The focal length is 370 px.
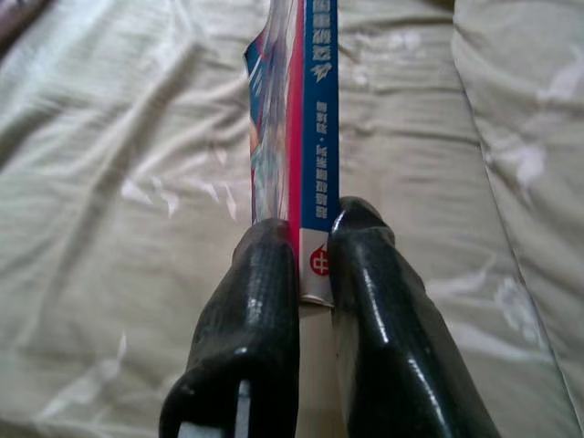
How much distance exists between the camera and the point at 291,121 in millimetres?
94

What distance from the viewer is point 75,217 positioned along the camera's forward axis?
34.6 centimetres

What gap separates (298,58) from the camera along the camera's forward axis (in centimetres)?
9.7

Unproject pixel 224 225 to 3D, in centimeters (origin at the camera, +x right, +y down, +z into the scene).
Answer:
(-5.9, 0.9, 33.7)

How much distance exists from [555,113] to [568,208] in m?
0.08

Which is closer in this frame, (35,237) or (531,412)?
(531,412)

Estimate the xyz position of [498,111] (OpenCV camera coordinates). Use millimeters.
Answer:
(197, -97, 338)

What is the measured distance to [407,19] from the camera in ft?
1.65

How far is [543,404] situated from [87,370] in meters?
0.32

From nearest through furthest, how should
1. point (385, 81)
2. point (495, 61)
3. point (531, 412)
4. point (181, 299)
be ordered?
point (531, 412) < point (181, 299) < point (495, 61) < point (385, 81)

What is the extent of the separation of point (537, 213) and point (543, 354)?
0.339 feet

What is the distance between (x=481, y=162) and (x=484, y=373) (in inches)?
8.05

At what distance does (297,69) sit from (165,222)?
0.900 ft

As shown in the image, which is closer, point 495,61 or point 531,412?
point 531,412

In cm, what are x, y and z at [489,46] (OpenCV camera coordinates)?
(20.7, -17.4, 37.2)

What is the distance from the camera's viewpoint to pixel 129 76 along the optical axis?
457 millimetres

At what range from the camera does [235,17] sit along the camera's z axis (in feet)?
1.71

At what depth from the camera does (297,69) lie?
0.10m

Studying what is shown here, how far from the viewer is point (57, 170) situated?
0.38 m

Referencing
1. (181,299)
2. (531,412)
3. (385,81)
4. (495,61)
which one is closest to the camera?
(531,412)

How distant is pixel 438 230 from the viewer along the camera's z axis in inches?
12.66

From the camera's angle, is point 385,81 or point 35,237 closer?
point 35,237

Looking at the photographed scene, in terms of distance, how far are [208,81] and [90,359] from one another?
1.075 ft
